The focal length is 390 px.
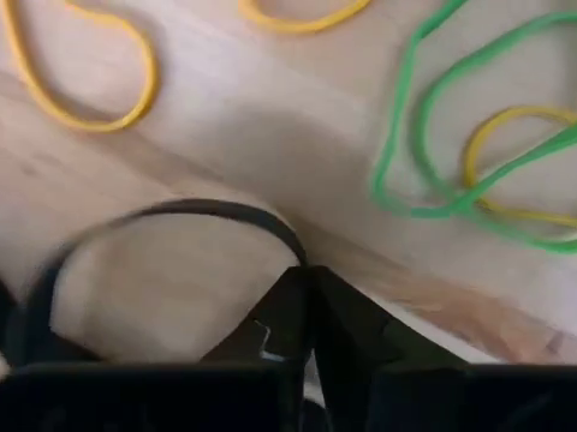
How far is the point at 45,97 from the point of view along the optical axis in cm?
10.3

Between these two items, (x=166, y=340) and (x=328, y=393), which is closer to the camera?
(x=328, y=393)

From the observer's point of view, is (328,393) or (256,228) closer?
(328,393)

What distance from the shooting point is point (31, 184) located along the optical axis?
111 mm

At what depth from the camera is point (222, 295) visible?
11.5 cm

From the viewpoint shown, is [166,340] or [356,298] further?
[166,340]

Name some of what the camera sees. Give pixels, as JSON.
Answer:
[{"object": "large black rubber band", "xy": [174, 219]}]

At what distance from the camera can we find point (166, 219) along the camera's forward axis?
0.111 metres

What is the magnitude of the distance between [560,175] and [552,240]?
0.058 feet

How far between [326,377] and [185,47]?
0.089 meters

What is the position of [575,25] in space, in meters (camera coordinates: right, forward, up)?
(0.069, 0.096, 0.046)

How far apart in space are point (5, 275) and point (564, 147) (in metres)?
0.163

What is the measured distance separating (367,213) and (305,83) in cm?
3.8

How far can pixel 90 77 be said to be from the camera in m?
0.104

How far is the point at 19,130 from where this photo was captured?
10.8cm

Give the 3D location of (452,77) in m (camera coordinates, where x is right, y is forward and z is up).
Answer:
(0.041, 0.099, 0.035)

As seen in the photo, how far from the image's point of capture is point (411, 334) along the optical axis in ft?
0.223

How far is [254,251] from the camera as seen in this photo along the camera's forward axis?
0.112 m
